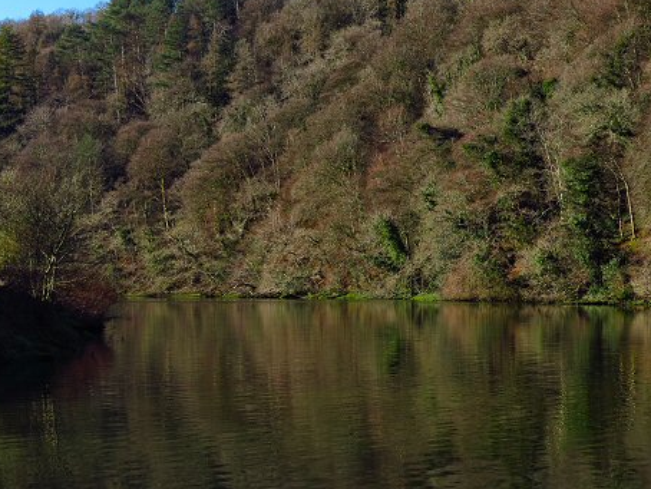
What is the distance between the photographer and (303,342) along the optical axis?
39.5 m

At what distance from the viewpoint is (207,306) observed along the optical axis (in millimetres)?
75413

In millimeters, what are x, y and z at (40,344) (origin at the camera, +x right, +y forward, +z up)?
(-11438, 36927, -4055)

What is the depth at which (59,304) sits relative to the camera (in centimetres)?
4405

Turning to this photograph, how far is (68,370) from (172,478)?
17.8m

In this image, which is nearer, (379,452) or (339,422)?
(379,452)

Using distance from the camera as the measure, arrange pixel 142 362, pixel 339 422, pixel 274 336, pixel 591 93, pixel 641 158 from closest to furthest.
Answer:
pixel 339 422, pixel 142 362, pixel 274 336, pixel 641 158, pixel 591 93

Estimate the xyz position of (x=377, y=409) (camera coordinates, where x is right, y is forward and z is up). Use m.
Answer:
(1.21, 20.64, -3.80)

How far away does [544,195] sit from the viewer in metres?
70.9

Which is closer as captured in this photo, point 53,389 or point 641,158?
point 53,389

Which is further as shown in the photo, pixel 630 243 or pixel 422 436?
pixel 630 243

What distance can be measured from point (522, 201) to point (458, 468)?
58.3 metres

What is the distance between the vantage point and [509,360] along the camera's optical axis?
29.6 metres

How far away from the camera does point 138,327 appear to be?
168 ft

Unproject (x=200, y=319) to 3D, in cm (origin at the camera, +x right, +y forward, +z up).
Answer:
(-791, 5746, -473)

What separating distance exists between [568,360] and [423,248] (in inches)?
1783

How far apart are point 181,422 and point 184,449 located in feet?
9.75

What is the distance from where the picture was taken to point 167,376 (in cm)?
2829

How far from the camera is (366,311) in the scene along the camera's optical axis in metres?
61.3

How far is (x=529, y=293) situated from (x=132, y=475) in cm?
5256

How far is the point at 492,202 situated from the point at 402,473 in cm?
5852

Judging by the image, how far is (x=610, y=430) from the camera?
1733cm

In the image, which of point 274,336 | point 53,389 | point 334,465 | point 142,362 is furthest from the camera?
point 274,336
